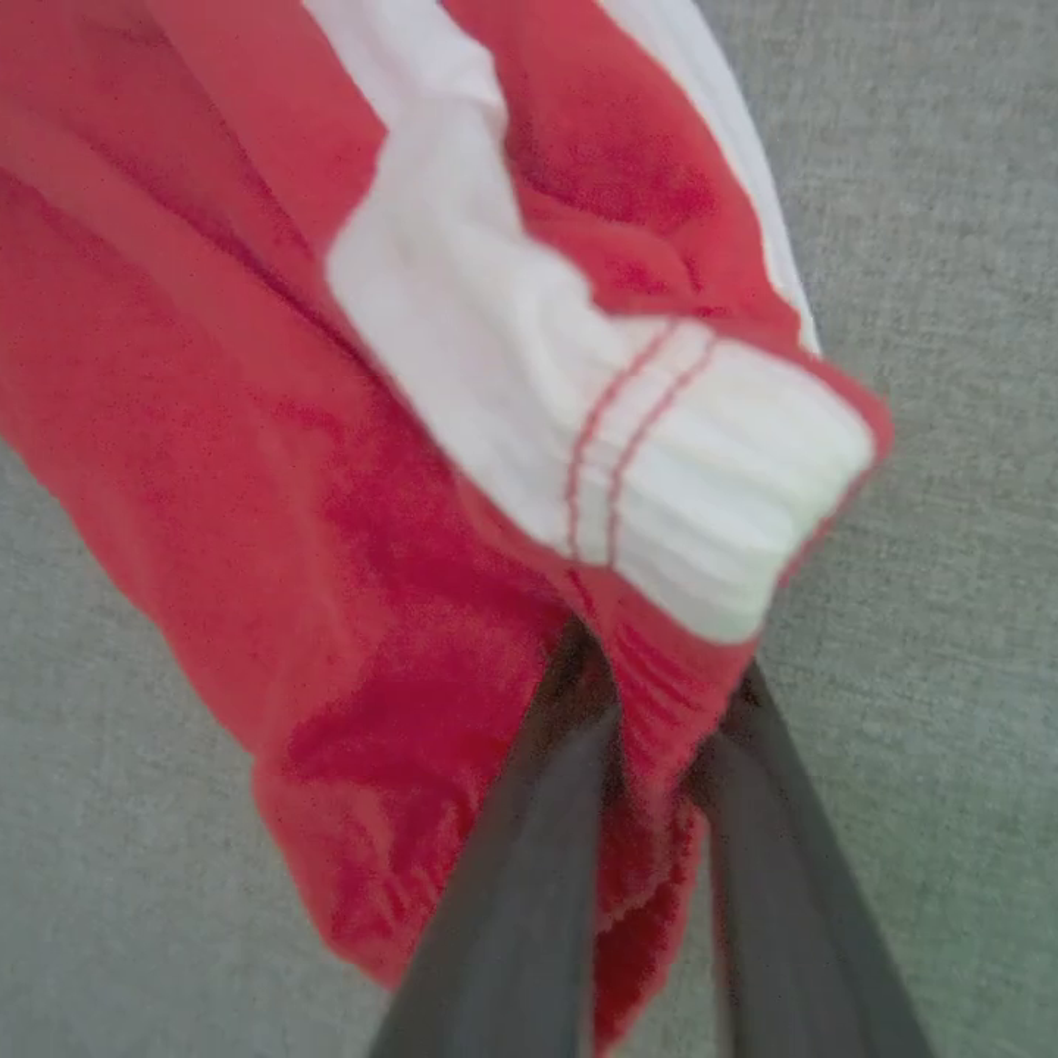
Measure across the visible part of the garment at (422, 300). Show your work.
Real span ≈ 14.5 cm
Edges: (99, 560), (721, 60)
Apparent span = √((721 − 99)² + (560 − 60)²) = 798 px
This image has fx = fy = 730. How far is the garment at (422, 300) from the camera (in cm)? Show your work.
Distance from the camera = focal length × real span / apparent span = 730 × 14.5 / 798 = 13.3 cm
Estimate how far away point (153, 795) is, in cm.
14.1
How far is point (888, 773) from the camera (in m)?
0.103
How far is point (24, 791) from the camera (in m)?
0.153
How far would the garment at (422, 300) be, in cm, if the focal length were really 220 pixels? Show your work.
Distance from the camera = focal length × real span / apparent span = 220 × 14.5 / 798 = 4.0 cm
